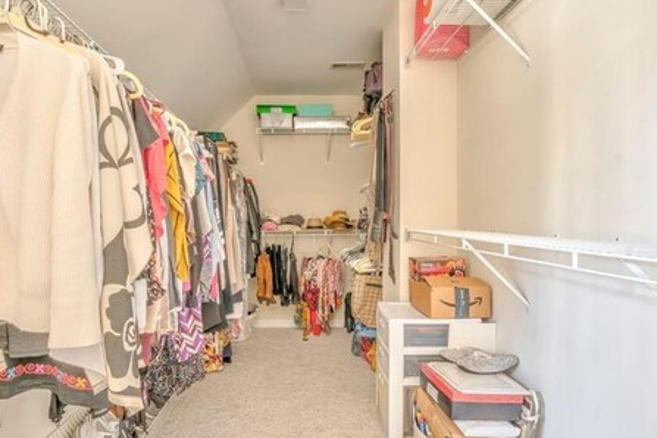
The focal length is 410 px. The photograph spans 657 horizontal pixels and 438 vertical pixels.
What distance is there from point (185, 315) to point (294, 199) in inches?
119

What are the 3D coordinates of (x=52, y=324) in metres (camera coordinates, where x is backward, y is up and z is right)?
(-0.94, -0.23, -0.61)

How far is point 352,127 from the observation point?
3.70m

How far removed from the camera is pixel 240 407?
101 inches

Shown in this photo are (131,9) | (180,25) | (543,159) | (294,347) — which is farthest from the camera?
(294,347)

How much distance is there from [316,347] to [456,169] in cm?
211

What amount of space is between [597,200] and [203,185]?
149 centimetres

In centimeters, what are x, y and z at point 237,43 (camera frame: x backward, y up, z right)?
(-321, 134, -69)

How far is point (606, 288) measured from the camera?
1.28m

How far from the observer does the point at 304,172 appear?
15.2 ft

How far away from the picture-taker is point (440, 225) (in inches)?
103

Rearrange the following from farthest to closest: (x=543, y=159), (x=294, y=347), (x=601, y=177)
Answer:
(x=294, y=347) > (x=543, y=159) > (x=601, y=177)

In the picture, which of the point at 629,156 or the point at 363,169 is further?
the point at 363,169

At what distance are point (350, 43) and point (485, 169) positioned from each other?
5.50 feet

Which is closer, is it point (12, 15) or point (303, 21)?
point (12, 15)

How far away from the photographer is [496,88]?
2.02 m

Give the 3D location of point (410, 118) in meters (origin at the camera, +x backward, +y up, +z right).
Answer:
(-2.58, 0.63, 0.52)

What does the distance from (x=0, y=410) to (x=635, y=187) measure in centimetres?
219

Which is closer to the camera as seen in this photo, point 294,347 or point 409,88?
point 409,88

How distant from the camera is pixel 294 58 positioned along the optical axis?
3.54 meters

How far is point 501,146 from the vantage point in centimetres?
197

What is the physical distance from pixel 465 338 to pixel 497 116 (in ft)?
3.68

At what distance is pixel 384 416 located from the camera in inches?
86.0
